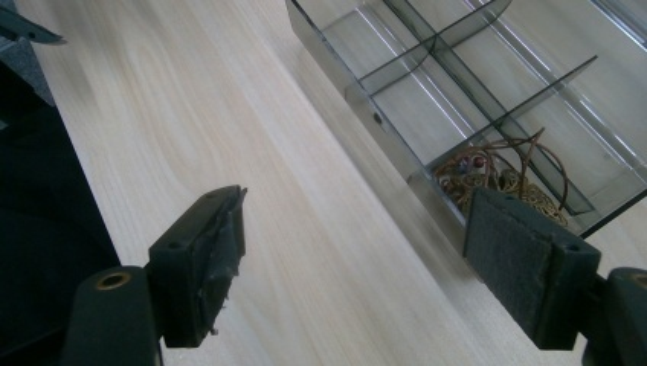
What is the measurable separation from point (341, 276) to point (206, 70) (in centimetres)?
15.6

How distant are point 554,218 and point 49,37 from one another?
11.19 inches

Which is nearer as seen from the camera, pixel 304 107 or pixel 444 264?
pixel 444 264

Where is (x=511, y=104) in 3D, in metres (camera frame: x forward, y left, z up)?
(0.195, -0.112, 0.046)

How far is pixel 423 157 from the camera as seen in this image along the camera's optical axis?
0.192 meters

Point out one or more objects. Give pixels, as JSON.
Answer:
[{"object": "necklace", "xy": [487, 173]}]

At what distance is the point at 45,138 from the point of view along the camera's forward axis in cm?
28.9

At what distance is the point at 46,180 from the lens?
0.776 feet

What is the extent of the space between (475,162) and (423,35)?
9.1cm

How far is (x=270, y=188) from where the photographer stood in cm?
19.4

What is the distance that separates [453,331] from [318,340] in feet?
0.228

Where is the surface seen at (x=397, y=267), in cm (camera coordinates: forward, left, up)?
(17.7, -4.0, -4.5)

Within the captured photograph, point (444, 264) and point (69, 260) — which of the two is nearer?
point (444, 264)

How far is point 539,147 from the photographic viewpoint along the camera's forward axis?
0.611 ft

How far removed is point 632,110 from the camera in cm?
18.8

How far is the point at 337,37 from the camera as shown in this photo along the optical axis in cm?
21.6

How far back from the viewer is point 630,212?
176 mm
